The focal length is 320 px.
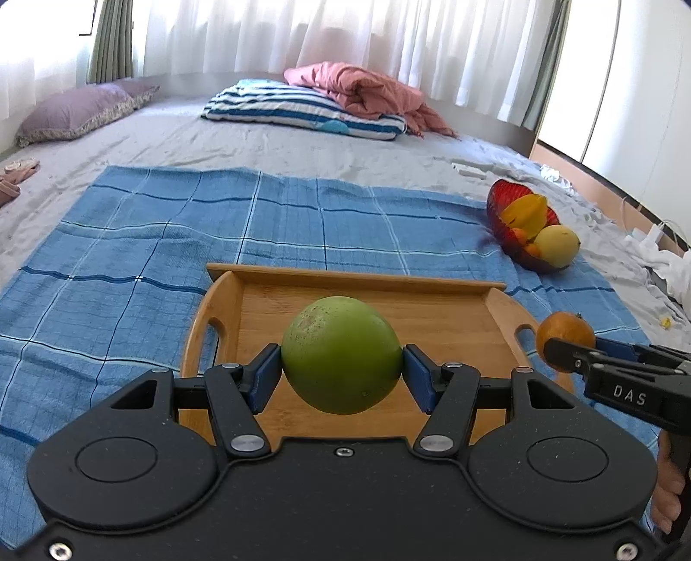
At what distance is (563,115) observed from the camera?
1.228 metres

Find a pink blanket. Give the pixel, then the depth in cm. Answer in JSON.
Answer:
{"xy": [367, 90], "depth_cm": 96.7}

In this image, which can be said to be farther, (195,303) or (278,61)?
(278,61)

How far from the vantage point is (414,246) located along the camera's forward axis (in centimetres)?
48.5

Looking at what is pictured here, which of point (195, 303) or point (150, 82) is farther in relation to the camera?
point (150, 82)

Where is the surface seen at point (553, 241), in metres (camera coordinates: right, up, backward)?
(0.371, 0.055, -0.484)

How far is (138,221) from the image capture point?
38.4 cm

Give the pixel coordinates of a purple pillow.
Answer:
(73, 112)

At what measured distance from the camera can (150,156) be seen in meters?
0.634

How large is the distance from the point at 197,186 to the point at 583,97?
166.9cm

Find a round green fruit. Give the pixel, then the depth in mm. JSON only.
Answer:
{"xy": [341, 354], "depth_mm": 127}

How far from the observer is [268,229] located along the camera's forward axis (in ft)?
1.417

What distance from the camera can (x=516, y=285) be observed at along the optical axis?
436 millimetres

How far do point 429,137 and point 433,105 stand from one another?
39.0 centimetres

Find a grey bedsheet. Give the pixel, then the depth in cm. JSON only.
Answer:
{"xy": [302, 146], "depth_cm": 80.9}

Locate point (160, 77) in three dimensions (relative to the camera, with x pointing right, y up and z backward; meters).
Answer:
(-0.910, 0.967, -1.184)

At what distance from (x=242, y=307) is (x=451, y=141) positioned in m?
1.279

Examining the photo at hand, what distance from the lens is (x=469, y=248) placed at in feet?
1.674

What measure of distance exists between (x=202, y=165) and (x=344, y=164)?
0.330 m

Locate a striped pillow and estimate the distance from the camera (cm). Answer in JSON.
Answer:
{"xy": [302, 108], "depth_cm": 96.0}

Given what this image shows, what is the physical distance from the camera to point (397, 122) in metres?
1.020

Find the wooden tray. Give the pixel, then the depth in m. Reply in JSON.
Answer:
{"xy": [354, 278], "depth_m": 0.358}

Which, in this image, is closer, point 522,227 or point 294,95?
point 522,227
